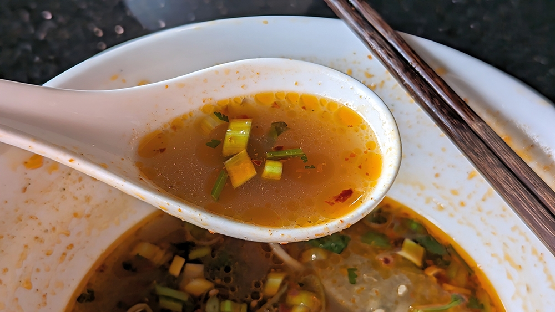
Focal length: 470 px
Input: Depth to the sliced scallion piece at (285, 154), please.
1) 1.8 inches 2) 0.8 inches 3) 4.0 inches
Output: 3) 4.0 inches
